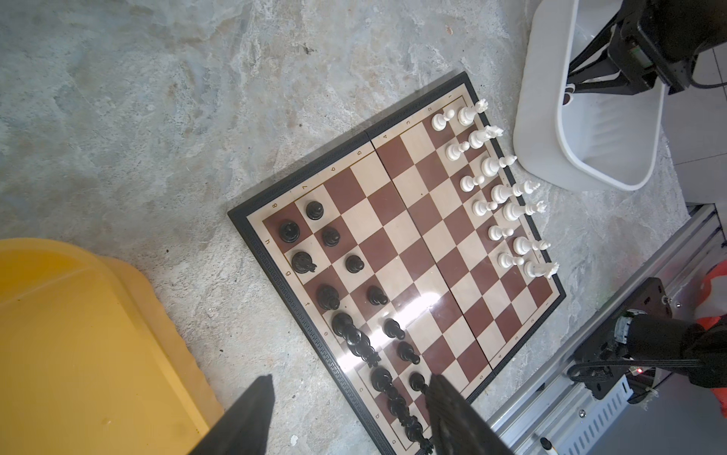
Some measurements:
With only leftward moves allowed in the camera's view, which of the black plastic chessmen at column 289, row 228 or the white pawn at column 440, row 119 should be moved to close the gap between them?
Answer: The white pawn.
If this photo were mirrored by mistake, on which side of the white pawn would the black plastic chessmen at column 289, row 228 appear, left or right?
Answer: Right.
